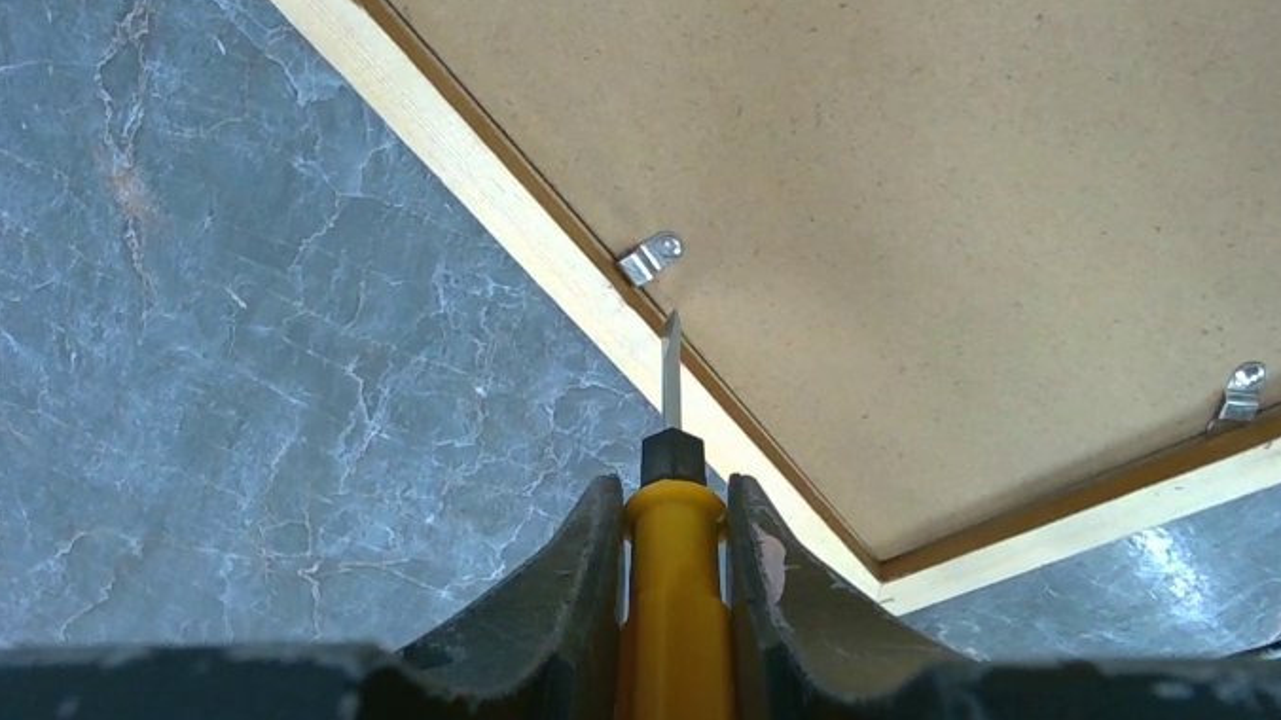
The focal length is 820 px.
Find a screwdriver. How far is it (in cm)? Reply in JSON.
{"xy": [677, 694], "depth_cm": 10.0}
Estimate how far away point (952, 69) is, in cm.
16.0
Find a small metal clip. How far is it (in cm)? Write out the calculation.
Position in the image: (650, 258)
Opposite edges: (625, 276), (679, 238)
Apparent size = √((679 − 625)² + (276 − 238)²) = 66 px
Physical size ≈ 1.6 cm
Distance from the camera = focal length × physical size / apparent size = 820 × 1.6 / 66 = 19.9 cm
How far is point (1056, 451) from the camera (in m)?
0.213
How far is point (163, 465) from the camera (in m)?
0.276
